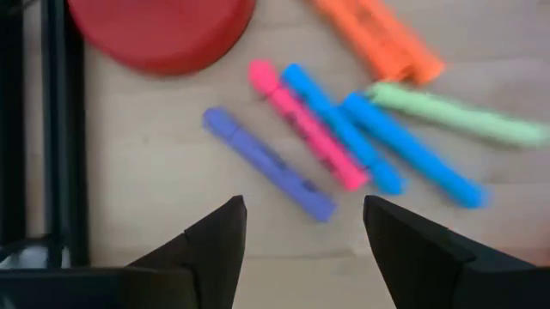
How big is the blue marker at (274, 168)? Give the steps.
Actual size ≈ 12.9 cm
Opposite edges: (206, 110), (330, 215)
Size in pixels = √((330 − 206)² + (215 − 110)²) = 162 px
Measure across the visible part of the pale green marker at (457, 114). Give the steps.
Actual size ≈ 1.9 cm
Opposite edges: (454, 127), (461, 102)
Size in pixels = √((461 − 454)² + (127 − 102)²) = 26 px
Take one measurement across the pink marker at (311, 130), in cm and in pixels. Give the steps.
Actual size ≈ 13.1 cm
Opposite edges: (251, 62), (359, 185)
Size in pixels = √((359 − 251)² + (185 − 62)²) = 164 px
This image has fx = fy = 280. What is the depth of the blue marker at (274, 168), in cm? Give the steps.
Distance = focal length × actual size ÷ size in pixels = 280 × 12.9 ÷ 162 = 22.3 cm
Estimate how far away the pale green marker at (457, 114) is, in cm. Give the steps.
Distance = focal length × actual size ÷ size in pixels = 280 × 1.9 ÷ 26 = 20.5 cm
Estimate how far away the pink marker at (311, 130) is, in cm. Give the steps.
Distance = focal length × actual size ÷ size in pixels = 280 × 13.1 ÷ 164 = 22.4 cm
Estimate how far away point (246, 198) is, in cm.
22.8
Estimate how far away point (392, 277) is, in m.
0.086
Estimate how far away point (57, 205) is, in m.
0.216
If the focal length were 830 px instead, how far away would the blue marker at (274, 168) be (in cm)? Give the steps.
Distance = focal length × actual size ÷ size in pixels = 830 × 12.9 ÷ 162 = 66.1 cm
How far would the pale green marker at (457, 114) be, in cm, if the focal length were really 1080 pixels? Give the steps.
Distance = focal length × actual size ÷ size in pixels = 1080 × 1.9 ÷ 26 = 78.9 cm
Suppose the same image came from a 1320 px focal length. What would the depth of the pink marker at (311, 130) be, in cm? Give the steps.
Distance = focal length × actual size ÷ size in pixels = 1320 × 13.1 ÷ 164 = 105.4 cm
